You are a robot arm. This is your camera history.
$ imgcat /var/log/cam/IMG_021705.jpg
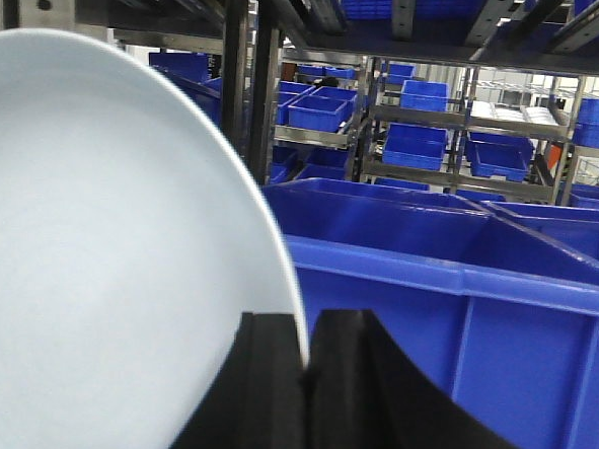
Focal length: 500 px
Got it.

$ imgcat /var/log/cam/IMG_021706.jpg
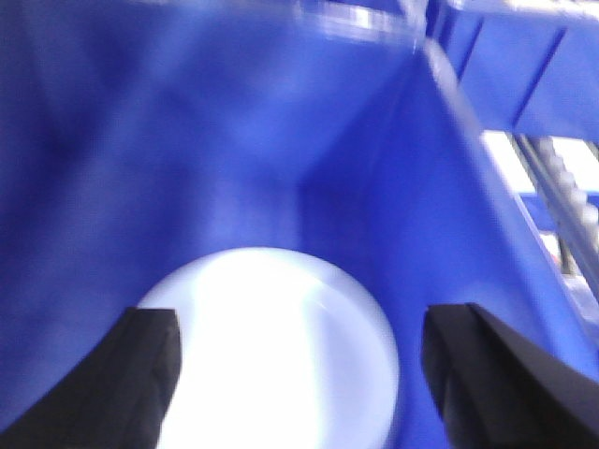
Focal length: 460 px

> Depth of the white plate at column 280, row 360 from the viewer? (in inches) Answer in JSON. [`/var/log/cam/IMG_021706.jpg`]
{"answer_in": 13.0}
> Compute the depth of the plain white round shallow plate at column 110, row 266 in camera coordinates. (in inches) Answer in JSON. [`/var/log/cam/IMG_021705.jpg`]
{"answer_in": 5.9}
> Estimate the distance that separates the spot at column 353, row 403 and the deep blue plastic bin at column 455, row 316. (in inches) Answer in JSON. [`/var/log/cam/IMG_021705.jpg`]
{"answer_in": 8.7}
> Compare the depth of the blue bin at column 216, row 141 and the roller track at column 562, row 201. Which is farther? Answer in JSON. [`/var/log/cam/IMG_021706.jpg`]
{"answer": "roller track"}
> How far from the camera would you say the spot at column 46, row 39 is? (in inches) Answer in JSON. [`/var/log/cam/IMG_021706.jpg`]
{"answer_in": 15.3}
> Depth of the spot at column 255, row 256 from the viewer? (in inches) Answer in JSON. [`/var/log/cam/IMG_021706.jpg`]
{"answer_in": 14.5}
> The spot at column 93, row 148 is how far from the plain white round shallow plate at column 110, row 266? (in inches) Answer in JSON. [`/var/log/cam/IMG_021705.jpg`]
{"answer_in": 1.4}
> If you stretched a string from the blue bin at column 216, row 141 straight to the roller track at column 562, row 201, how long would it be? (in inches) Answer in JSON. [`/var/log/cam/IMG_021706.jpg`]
{"answer_in": 16.4}
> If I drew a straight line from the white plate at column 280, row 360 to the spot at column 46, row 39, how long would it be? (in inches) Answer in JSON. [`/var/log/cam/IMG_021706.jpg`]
{"answer_in": 12.7}
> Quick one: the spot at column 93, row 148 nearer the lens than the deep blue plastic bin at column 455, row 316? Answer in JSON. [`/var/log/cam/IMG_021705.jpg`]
{"answer": true}
